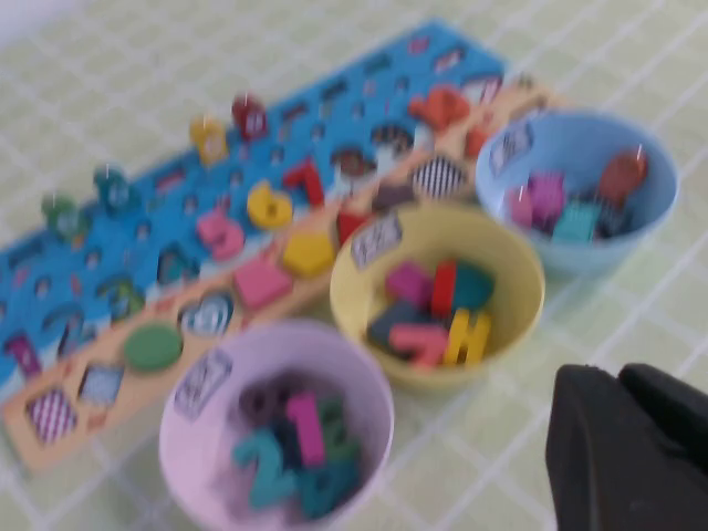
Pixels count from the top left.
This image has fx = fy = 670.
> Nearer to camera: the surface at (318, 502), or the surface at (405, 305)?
The surface at (318, 502).
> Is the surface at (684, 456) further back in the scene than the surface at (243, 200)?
No.
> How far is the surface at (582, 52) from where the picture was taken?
Approx. 0.556 m.
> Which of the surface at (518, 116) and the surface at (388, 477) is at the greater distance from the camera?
The surface at (518, 116).
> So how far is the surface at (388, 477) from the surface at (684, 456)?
Approx. 0.295 m.
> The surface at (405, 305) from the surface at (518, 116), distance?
Approx. 0.193 m.
